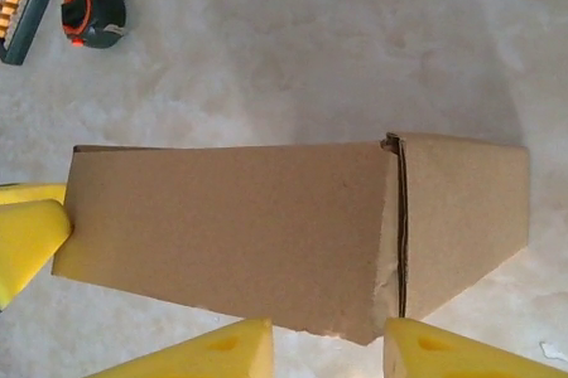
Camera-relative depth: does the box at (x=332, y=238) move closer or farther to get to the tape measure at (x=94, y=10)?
farther

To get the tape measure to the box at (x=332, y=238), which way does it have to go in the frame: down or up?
down

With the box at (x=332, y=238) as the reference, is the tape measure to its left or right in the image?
left

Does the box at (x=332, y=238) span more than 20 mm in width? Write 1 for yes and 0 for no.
1

